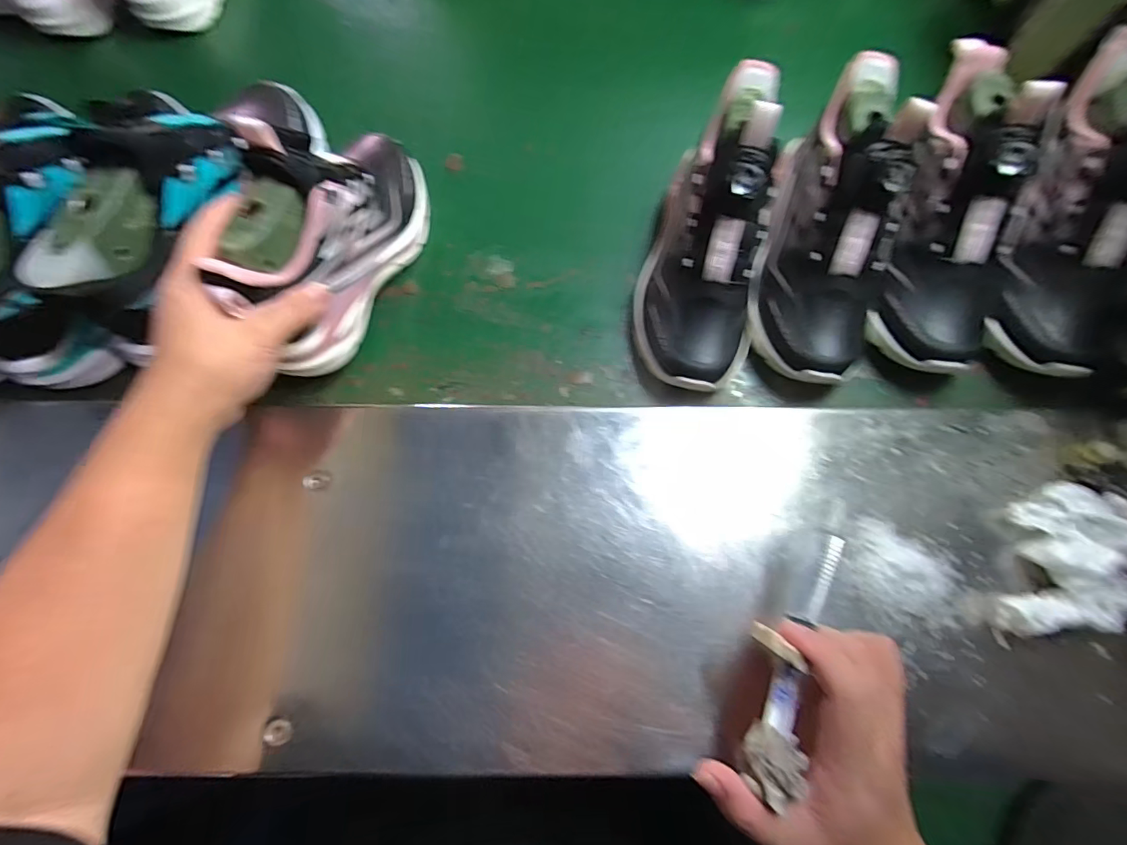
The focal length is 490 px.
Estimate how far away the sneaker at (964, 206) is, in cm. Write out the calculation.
Edges: (1004, 49), (902, 365)
Actual size across the line of sight ≈ 24.1 cm
Size in pixels = √((1004 - 902)² + (365 - 49)²) = 332 px
Depth = focal length · actual size / size in pixels = 490 · 24.1 / 332 = 35.6 cm
